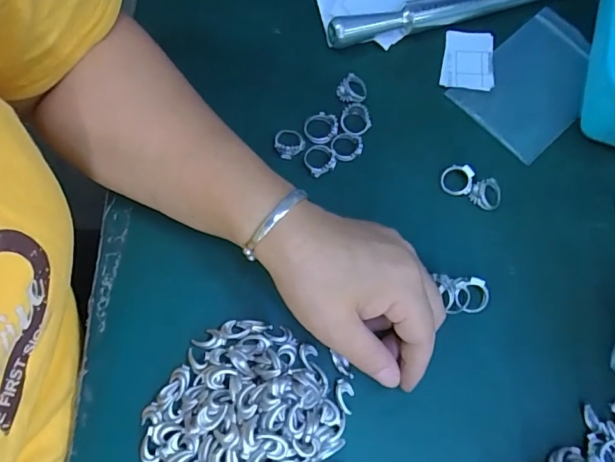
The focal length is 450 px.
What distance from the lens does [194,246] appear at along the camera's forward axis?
11.41 inches

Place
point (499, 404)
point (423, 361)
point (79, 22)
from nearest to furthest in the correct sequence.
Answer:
1. point (79, 22)
2. point (423, 361)
3. point (499, 404)

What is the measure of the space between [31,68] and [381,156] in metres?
0.225

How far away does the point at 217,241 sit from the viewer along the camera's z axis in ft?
0.944

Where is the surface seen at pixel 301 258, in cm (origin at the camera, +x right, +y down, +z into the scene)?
(-0.3, 1.4, 23.8)

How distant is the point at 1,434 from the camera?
0.185 meters

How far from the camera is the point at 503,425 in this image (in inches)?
11.12

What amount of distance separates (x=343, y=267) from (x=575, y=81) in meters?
0.255

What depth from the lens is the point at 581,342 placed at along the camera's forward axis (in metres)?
0.300

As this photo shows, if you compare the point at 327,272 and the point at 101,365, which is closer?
the point at 327,272

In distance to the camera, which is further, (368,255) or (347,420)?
(347,420)

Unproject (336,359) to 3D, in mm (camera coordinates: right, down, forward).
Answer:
(18, 79, 282)

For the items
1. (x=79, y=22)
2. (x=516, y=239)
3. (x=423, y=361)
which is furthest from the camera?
(x=516, y=239)

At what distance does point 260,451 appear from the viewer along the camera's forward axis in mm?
250

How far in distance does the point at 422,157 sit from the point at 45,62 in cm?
24.5

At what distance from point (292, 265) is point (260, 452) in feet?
0.347

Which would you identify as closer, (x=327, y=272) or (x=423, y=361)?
(x=327, y=272)

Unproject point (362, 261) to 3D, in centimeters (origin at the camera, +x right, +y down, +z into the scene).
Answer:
(2.8, 1.6, 23.8)

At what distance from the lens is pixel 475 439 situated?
10.97 inches

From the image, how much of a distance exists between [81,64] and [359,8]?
20.7 centimetres

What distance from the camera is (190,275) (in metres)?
0.286

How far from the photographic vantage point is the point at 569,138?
0.342m

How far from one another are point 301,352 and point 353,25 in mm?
240
